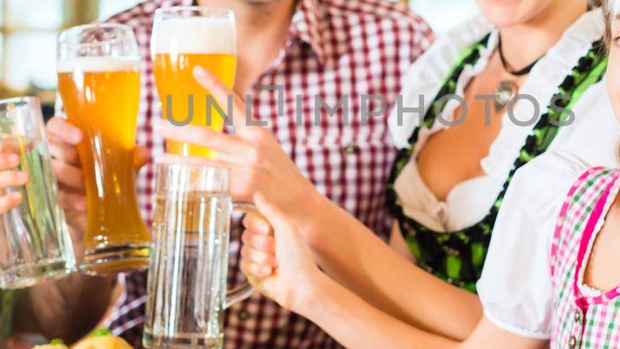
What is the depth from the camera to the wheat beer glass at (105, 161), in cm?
173.0
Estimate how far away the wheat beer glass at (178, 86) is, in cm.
165.5
